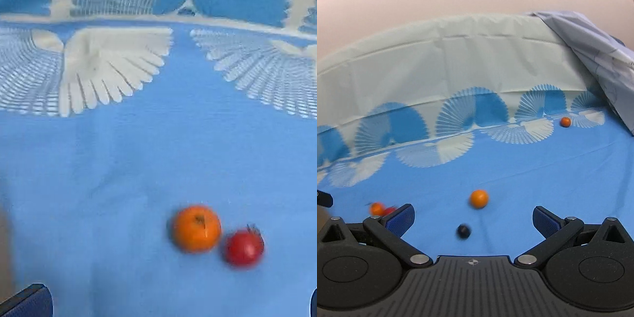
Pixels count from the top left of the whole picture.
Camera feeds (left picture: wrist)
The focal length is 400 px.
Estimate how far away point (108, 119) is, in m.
0.38
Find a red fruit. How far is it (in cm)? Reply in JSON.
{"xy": [243, 246], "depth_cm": 30.8}
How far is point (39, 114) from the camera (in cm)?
37.9
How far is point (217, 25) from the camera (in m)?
0.47
